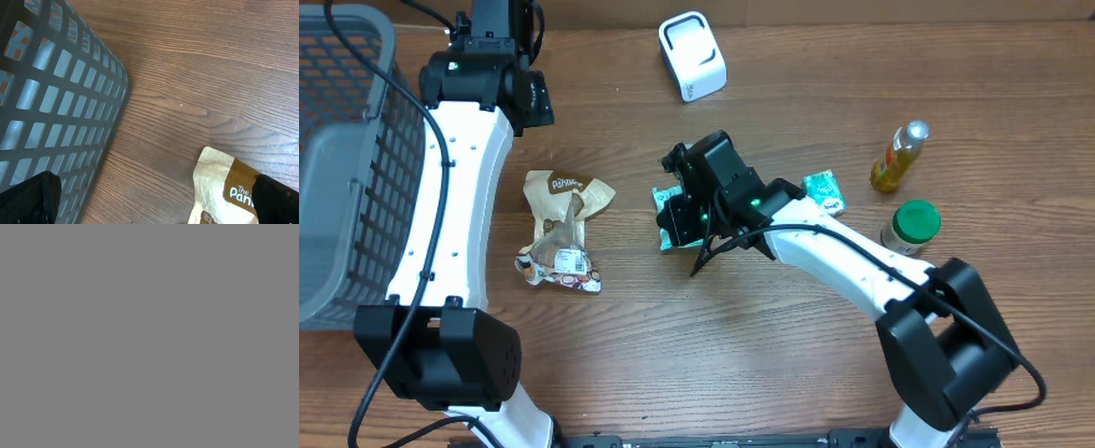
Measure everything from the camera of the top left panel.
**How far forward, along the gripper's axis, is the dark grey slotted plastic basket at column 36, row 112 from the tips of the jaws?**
0.089m.

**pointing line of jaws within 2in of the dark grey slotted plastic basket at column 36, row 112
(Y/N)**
N.

